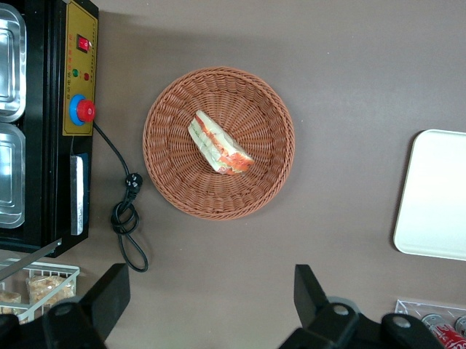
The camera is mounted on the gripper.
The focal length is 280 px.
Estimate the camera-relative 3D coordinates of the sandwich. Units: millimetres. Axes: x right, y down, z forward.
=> (-28, -60, 485)
